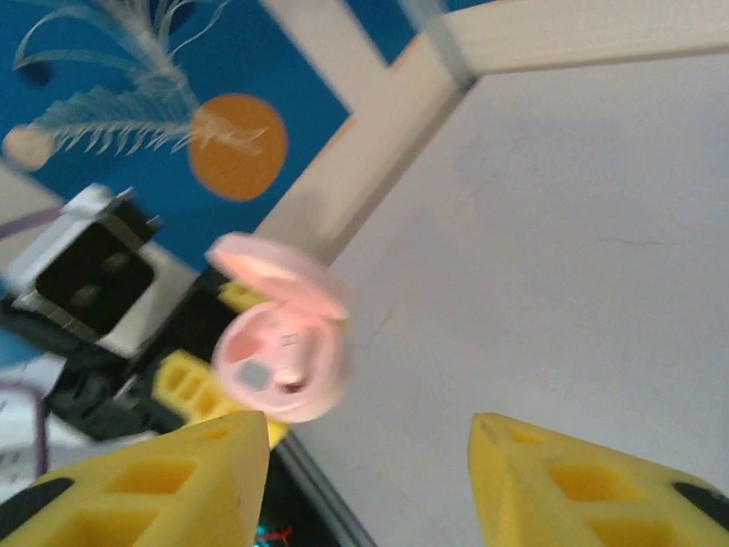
The camera sees the spot at pixel column 297, row 456 at a depth of 0.586 meters.
By my estimate, the spot at pixel column 713, row 280 is 0.404 meters from the camera.
The z-distance from the camera to the spot at pixel column 65, row 480 is 0.063 meters.
The depth of the spot at pixel column 174, row 122 is 0.650 meters.
Measured from the camera, the spot at pixel column 590, row 496 is 0.071 meters away.
